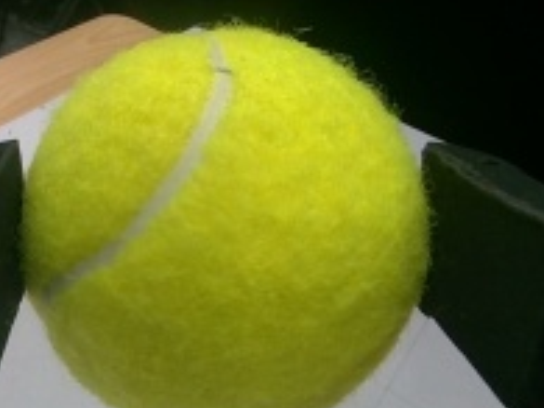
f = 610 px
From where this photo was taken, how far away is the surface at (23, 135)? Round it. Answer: 16 inches
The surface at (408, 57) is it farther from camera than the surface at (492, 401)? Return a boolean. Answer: True
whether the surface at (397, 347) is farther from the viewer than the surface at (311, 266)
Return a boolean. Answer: True
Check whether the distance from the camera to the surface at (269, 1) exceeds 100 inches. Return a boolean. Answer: False
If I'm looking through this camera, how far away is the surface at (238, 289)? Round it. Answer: 3 inches
